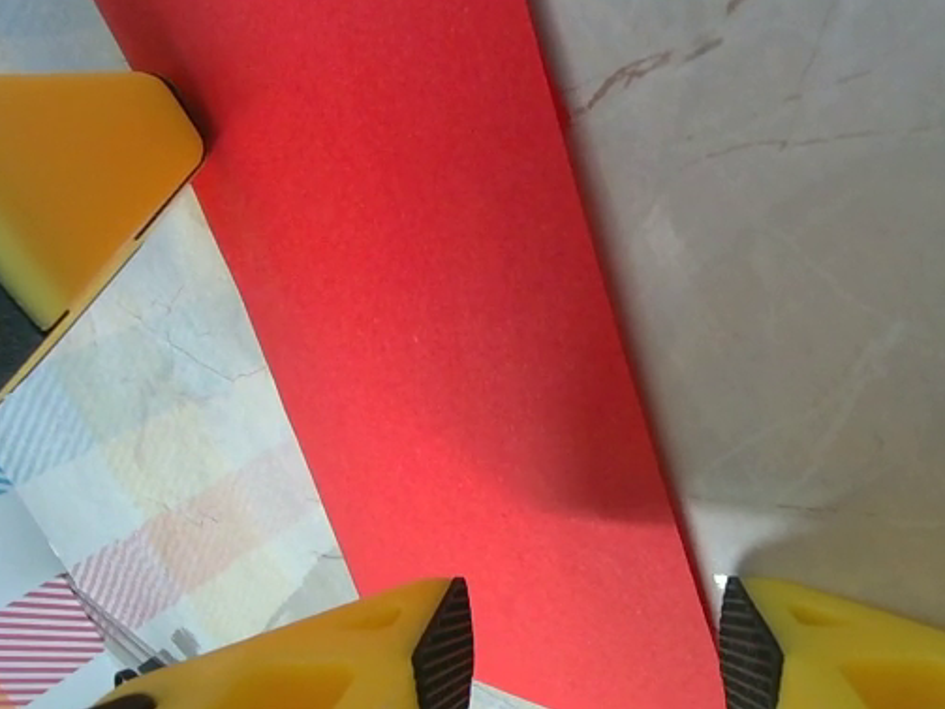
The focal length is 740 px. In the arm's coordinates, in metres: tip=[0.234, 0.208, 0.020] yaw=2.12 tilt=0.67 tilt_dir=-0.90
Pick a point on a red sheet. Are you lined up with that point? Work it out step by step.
Red sheet: pixel (339, 27)
Going straight down, the gripper lands at: (644, 561)
Error right in the image ≈ -0.047 m
Error up in the image ≈ 0.064 m
Image right, in the arm's axes = (cos(yaw), sin(yaw)) = (cos(2.12), sin(2.12)) = (-0.522, 0.853)
Image up, in the arm's axes = (-sin(yaw), cos(yaw)) = (-0.853, -0.522)
Move = error right * image right + error up * image up = -0.047 * (-0.522, 0.853) + 0.064 * (-0.853, -0.522) = (-0.030, -0.073) m
Goal = tip + move = (0.234, 0.208) + (-0.030, -0.073) = (0.204, 0.135) m
Distance to move = sqrt((-0.030)^2 + (-0.073)^2) = 0.079 m
Lined up (within 0.02 m)? 0.079 >= 0.02, so no
